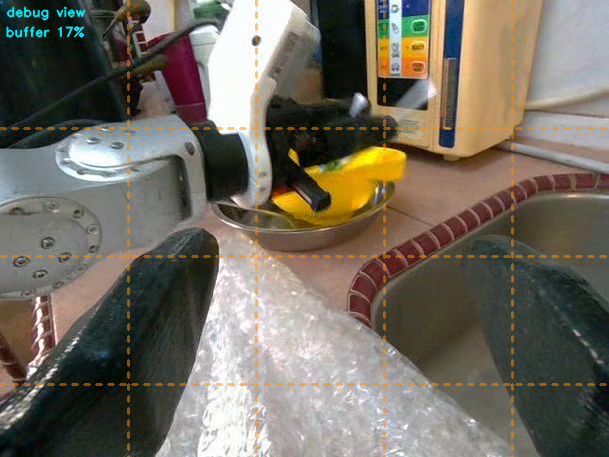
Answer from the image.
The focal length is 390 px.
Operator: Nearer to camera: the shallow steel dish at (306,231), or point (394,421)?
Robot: point (394,421)
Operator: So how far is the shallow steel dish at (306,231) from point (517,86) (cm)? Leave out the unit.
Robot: 30.5
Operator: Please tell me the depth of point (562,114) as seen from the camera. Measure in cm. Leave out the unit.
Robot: 44.7
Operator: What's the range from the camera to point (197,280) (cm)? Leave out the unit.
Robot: 8.5
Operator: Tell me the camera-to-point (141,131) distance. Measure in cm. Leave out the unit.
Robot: 18.3
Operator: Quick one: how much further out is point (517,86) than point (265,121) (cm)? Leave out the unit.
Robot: 21.5
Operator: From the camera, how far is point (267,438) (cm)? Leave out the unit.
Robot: 12.4
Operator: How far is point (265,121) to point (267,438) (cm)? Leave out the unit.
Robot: 14.3
